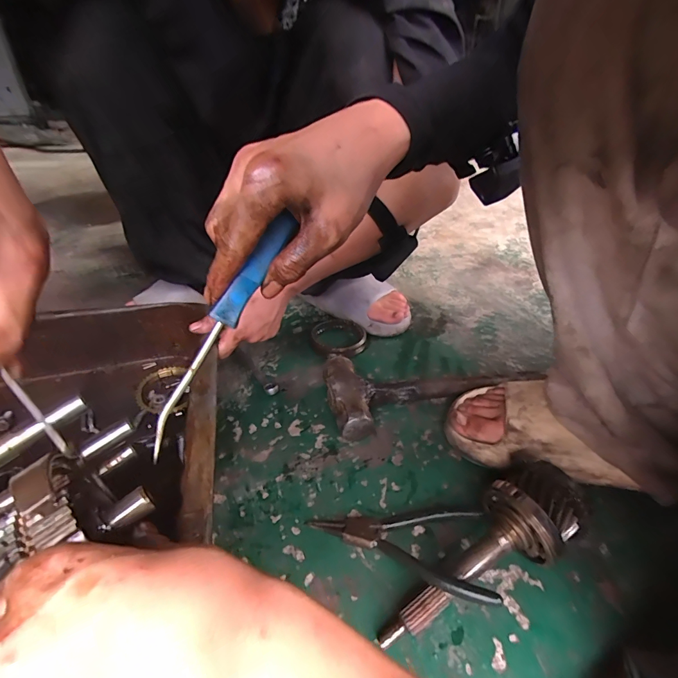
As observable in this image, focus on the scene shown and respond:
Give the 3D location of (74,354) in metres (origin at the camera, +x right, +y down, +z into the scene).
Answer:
(-0.353, 0.020, 0.494)

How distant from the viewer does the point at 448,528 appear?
1.155ft

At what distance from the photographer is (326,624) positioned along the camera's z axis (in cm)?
11.5

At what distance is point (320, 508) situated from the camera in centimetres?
37.1

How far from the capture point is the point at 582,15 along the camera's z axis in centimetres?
14.9

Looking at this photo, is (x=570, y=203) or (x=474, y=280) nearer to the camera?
(x=570, y=203)

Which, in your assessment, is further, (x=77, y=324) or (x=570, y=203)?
(x=77, y=324)

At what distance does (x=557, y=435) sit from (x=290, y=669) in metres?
0.350

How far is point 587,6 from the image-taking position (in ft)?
0.484

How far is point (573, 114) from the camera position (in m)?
0.171

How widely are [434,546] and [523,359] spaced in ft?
1.138

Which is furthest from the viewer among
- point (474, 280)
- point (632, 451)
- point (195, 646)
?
point (474, 280)

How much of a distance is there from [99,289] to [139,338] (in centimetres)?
34.7

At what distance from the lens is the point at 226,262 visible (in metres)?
0.211

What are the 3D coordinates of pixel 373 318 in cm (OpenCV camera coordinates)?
(5.9, -3.5, 62.7)

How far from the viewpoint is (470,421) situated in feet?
1.383

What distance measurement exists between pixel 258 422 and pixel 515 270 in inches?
26.98

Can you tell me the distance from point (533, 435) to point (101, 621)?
37.3 centimetres

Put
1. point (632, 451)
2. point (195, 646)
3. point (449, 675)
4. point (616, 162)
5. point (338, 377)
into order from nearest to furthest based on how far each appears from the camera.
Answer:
point (195, 646) → point (616, 162) → point (449, 675) → point (632, 451) → point (338, 377)

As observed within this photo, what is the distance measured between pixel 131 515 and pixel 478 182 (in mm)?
373

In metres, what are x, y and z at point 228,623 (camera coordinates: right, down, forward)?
(-0.034, 0.089, 0.116)

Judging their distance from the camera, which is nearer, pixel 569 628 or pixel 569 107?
pixel 569 107

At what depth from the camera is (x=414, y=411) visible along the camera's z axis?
1.575ft
